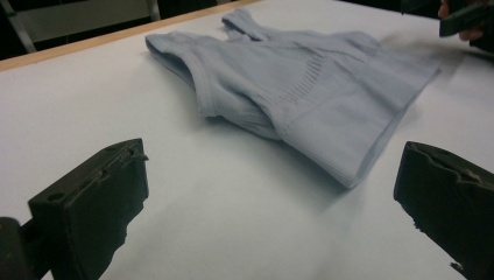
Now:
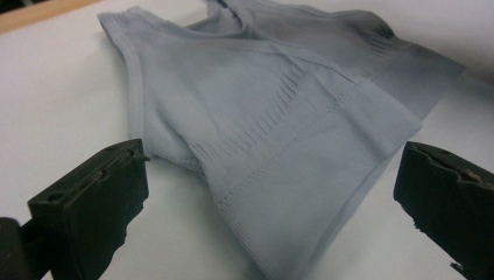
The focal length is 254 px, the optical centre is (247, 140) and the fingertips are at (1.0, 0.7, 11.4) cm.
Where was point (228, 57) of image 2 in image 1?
[263, 51]
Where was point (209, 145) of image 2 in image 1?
[266, 96]
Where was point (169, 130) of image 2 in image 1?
[231, 91]
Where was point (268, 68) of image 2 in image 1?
[295, 57]
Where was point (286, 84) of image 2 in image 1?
[311, 66]
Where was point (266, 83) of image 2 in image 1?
[296, 66]
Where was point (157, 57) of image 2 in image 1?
[208, 52]
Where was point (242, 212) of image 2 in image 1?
[303, 134]
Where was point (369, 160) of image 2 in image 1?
[386, 114]
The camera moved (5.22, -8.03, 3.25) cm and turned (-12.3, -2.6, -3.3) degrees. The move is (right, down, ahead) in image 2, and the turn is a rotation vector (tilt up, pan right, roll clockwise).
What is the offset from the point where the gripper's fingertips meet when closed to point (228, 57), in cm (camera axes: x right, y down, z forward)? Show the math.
Same point in image 1: (263, 51)
Lens distortion: small
Without the rotation = (263, 51) rotated by (12.3, 2.6, 3.3) degrees = (284, -15)
Parallax in y = -15 - 57 = -72 px
Pixels from centre = -15 - 140 = -155 px
Depth = (focal length * move down - pixels from centre * move ahead) / parallax = (254 * (-8.03) - (-155) * 3.25) / (-72) = (-2039.62 - (-503.75)) / (-72) = -1535.87 / (-72) = 21.3 cm
Right of the camera = (x - centre x) * depth / focal length = (228 - 247) * 21.3 / 254 = -1.6 cm
Down from the camera = (y - centre y) * depth / focal length = (57 - 140) * 21.3 / 254 = -7.0 cm
From the fingertips = (right, down, depth) - fingertips = (-1.6, -7.0, 21.3) - (1.0, 0.7, 11.4) = (-2.6, -7.7, 9.9) cm
Between the fingers? no
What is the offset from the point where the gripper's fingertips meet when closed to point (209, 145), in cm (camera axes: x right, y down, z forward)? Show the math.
Same point in image 1: (266, 96)
Lens distortion: small
Without the rotation = (266, 96) rotated by (12.3, 2.6, 3.3) degrees = (284, 38)
Parallax in y = 38 - 145 = -107 px
Pixels from centre = 38 - 140 = -102 px
Depth = (focal length * move down - pixels from centre * move ahead) / parallax = (254 * (-8.03) - (-102) * 3.25) / (-107) = (-2039.62 - (-331.5)) / (-107) = -1708.12 / (-107) = 16.0 cm
Right of the camera = (x - centre x) * depth / focal length = (209 - 247) * 16.0 / 254 = -2.4 cm
Down from the camera = (y - centre y) * depth / focal length = (145 - 140) * 16.0 / 254 = 0.3 cm
From the fingertips = (right, down, depth) - fingertips = (-2.4, 0.3, 16.0) - (1.0, 0.7, 11.4) = (-3.4, -0.4, 4.6) cm
Between the fingers? no
